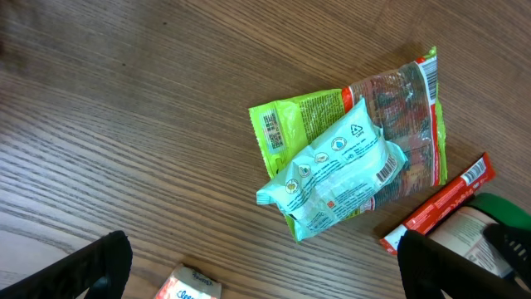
Printed on a clear overhead transparency and flipped over, which side of the red-and-white packet at (x=440, y=206) would the pale green packet at (x=343, y=167) show up on, right or left? Answer: Right.
If the wrist camera were aimed at the pale green packet at (x=343, y=167), which way should it pan to aim at the barcode at (x=478, y=169), right or left? Answer: Right.
From the camera's view, if a tape measure were pulled out from the red-and-white packet at (x=440, y=206) to reach the gripper, which way would it extend, left or right? Answer: Left.
Should the operator aim the camera further right or left to push the barcode at (x=478, y=169) out of the frame sooner? Answer: Left.
